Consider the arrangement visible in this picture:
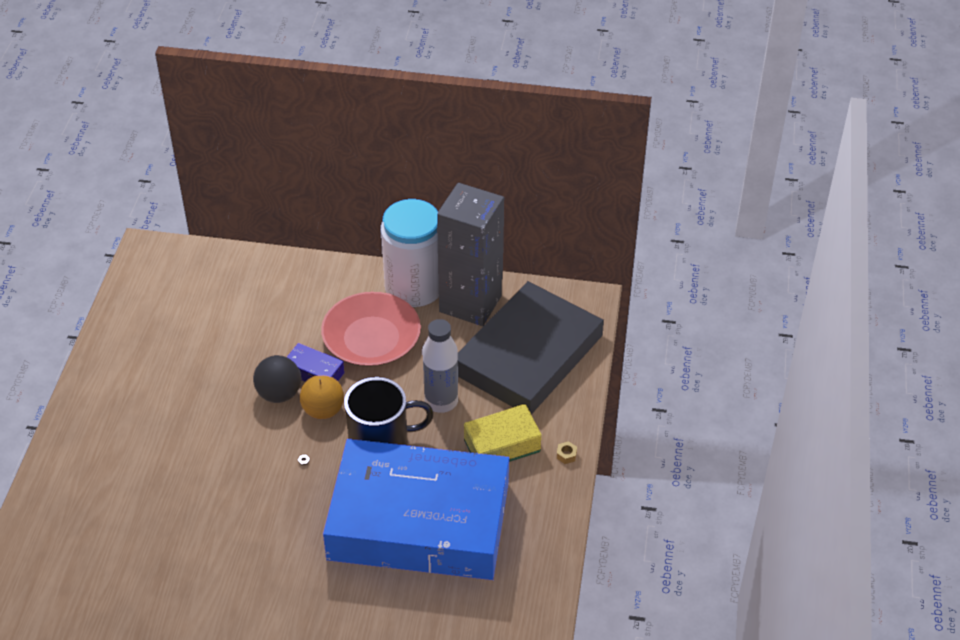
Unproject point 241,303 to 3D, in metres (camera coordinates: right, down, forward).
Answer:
(-0.353, -0.024, 2.328)

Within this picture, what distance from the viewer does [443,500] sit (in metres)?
2.01

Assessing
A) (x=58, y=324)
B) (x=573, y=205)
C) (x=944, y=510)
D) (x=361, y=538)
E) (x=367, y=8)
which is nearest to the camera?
(x=361, y=538)

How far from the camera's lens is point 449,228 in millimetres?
2179

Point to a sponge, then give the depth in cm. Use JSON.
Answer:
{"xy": [504, 434], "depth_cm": 211.3}

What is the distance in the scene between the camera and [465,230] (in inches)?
85.34

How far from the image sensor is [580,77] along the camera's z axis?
396.7cm

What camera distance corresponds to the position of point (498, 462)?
2055 mm

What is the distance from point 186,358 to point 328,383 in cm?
23.9

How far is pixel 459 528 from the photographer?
1984mm

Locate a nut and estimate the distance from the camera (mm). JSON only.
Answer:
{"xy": [568, 448], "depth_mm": 2137}

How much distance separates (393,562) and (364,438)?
0.586ft

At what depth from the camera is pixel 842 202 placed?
2.00 meters

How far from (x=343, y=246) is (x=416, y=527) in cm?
88.1

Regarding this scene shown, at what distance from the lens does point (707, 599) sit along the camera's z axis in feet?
9.60

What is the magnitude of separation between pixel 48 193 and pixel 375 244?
125.4 centimetres

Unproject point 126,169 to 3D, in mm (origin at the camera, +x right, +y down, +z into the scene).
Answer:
(-839, -357, 3729)

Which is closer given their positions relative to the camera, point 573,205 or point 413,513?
point 413,513

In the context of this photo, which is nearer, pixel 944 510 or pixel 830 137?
pixel 944 510
